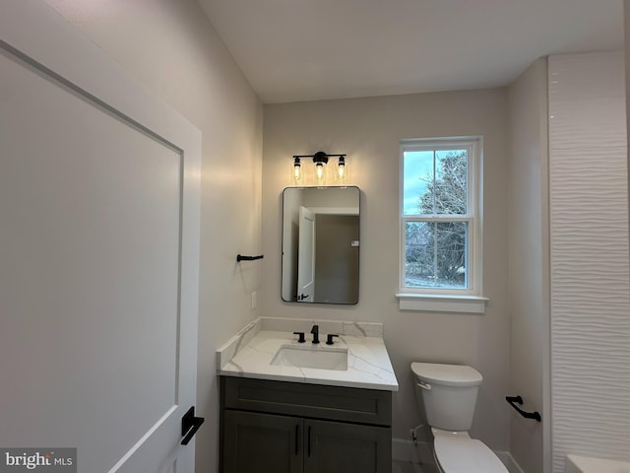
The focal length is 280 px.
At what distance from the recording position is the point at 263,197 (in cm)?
219

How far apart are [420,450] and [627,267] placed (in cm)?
170

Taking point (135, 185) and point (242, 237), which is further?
point (242, 237)

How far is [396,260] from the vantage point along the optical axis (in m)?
2.03

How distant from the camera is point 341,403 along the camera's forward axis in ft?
4.63

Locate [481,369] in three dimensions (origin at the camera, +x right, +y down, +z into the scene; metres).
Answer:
(1.16, 0.92, 1.93)

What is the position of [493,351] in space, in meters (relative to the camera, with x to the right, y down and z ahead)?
(1.24, 0.80, 1.92)

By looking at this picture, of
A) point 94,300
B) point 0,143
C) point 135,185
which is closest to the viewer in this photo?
point 0,143

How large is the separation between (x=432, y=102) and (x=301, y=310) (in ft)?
5.96

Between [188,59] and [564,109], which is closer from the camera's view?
[188,59]

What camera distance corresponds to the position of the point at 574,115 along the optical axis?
158 cm

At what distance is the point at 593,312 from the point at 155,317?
2.15 meters

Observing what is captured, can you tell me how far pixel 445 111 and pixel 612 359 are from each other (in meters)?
1.78

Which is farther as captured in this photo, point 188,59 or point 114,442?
point 188,59

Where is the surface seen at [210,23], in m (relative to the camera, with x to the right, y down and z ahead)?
(-0.53, -1.07, 1.39)

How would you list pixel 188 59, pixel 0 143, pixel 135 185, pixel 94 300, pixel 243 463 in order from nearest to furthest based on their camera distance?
1. pixel 0 143
2. pixel 94 300
3. pixel 135 185
4. pixel 188 59
5. pixel 243 463

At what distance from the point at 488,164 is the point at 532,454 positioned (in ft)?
6.05

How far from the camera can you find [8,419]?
1.55 feet

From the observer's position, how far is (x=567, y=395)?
1.54 m

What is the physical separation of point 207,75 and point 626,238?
7.89 feet

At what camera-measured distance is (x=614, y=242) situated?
1.52m

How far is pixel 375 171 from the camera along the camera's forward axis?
81.6 inches

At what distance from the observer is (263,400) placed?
1480 millimetres
